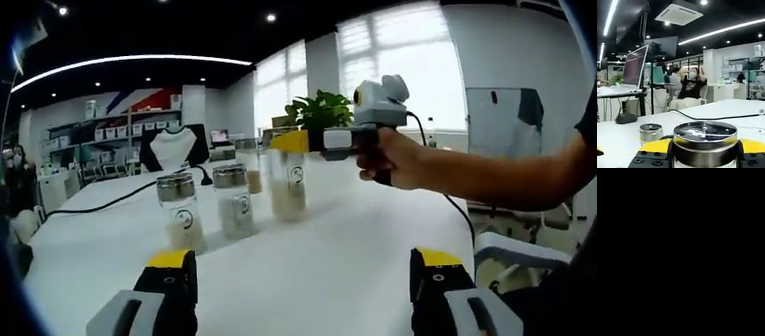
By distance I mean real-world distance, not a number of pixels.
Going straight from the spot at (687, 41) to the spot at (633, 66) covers 4.73 m.
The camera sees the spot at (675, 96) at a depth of 2.45 m.
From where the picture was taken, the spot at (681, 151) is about 0.09 m away.
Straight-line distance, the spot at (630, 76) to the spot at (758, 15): 3.99 m.
